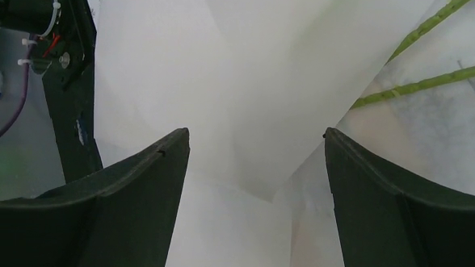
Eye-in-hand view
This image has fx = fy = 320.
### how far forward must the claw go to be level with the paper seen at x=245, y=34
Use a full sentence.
The forward distance from the fingertips along the tool axis to the paper seen at x=245, y=34 is 3.7 inches.

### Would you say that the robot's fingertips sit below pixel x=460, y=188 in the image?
No.

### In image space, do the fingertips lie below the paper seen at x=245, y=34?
Yes.

